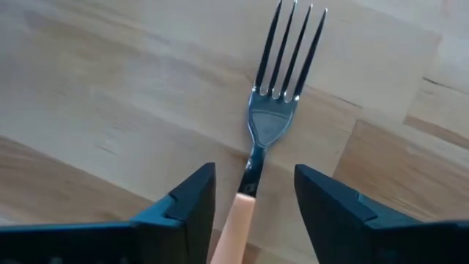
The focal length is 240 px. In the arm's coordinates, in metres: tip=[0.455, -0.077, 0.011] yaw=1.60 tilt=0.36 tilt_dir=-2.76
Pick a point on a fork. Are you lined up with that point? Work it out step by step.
Fork: pixel (271, 110)
Where the gripper would land: (262, 167)
Gap right in the picture ~ 0.005 m
Gap up in the picture ~ 0.029 m
Picture right, in the arm's axes = (cos(yaw), sin(yaw)) = (cos(1.60), sin(1.60)) = (-0.029, 1.000)
Picture up, in the arm's axes = (-sin(yaw), cos(yaw)) = (-1.000, -0.029)
Move = gap right * picture right + gap up * picture up = 0.005 * (-0.029, 1.000) + 0.029 * (-1.000, -0.029) = (-0.029, 0.004) m
Goal = tip + move = (0.455, -0.077) + (-0.029, 0.004) = (0.426, -0.073) m
Length of the move = sqrt((-0.029)**2 + 0.004**2) = 0.029 m
Lined up (within 0.02 m)? 0.029 >= 0.02, so no
